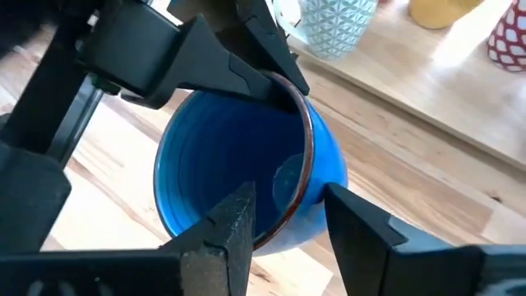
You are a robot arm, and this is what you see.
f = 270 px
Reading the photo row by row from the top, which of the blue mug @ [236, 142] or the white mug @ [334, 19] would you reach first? The white mug.
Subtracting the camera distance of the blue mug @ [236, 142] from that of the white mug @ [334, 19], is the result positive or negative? Positive.
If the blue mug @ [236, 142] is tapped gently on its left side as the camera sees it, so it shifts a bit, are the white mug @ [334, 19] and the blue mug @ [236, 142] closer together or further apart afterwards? Closer together.
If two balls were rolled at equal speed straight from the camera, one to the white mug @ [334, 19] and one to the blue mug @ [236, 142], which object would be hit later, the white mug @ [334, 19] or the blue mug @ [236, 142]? The white mug.
